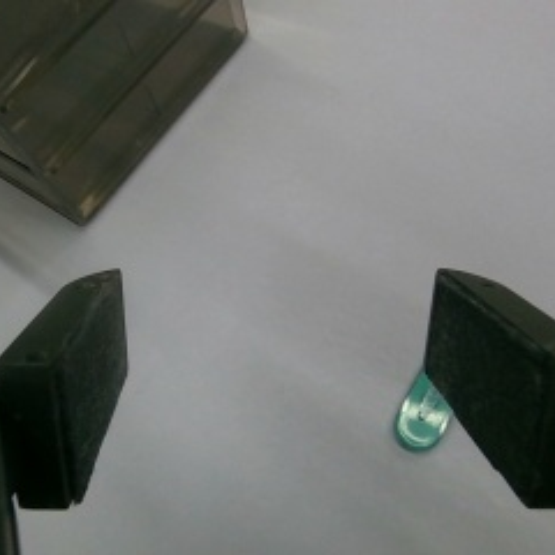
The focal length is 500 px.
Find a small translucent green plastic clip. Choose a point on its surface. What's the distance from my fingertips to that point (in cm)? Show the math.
Where the fingertips would meet: at (277, 306), depth ≈ 11.2 cm
Small translucent green plastic clip: at (424, 412), depth ≈ 16.4 cm
Forward = object depth − fingertip depth = 16.4 − 11.2 = 5.2 cm
Right of the fingertips ≈ 5.2 cm
Down from the fingertips ≈ 3.8 cm
Straight-line distance = √(forward² + right² + down²) = √(5.2² + 5.2² + 3.8²) = 8.3 cm
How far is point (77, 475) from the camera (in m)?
0.07
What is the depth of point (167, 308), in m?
0.20
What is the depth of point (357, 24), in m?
0.25
